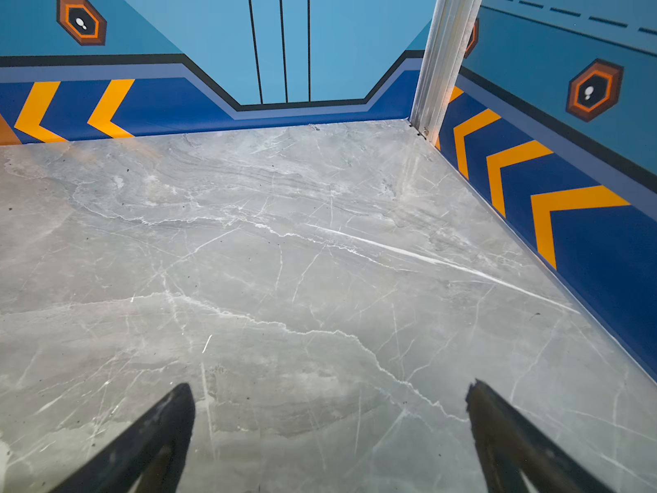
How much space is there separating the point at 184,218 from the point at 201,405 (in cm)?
16.5

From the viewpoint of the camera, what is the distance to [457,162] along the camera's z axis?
1.411ft

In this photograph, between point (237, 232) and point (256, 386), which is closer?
point (256, 386)

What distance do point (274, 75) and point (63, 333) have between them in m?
0.363

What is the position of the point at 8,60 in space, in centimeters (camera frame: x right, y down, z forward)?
(-37.2, -20.3, 31.8)

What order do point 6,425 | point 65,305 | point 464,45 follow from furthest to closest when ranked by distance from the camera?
point 464,45
point 65,305
point 6,425

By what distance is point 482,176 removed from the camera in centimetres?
38.6

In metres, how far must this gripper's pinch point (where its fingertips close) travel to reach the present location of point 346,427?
0.082

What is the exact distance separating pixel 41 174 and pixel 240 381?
12.86 inches

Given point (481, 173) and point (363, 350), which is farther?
point (481, 173)

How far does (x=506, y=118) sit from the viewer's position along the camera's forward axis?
0.335m

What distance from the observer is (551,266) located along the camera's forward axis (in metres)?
0.307

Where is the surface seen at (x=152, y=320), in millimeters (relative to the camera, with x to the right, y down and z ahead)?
(-125, 49, 199)

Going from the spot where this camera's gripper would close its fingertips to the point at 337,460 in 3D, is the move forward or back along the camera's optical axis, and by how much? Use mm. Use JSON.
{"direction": "forward", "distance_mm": 55}

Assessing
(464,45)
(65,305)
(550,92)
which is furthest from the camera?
(464,45)

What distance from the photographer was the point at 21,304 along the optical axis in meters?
0.202

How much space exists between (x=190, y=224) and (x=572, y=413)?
1.032 feet

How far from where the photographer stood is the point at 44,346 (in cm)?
18.4

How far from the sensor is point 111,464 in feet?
0.211

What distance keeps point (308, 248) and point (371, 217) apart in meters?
0.075

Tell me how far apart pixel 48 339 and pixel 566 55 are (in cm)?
48.2

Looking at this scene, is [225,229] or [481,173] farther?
[481,173]

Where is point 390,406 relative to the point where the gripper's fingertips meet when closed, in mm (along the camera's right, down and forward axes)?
(38, 42, 73)

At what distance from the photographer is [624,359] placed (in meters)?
0.192

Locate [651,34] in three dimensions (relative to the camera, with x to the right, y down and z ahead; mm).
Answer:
(245, -150, 203)

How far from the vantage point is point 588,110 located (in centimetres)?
25.0

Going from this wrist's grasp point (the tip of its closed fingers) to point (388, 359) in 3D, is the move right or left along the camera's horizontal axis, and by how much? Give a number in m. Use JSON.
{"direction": "right", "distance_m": 0.040}
